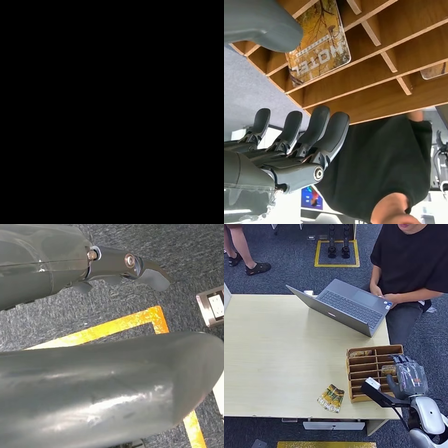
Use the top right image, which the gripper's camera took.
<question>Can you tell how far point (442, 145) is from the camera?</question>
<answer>1.93 metres</answer>
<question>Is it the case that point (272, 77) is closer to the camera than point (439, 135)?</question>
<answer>Yes</answer>
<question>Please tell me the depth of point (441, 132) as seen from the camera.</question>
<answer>1.99 metres</answer>
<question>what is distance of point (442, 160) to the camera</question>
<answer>1.86 metres</answer>
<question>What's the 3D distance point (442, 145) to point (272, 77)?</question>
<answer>2.04 metres</answer>
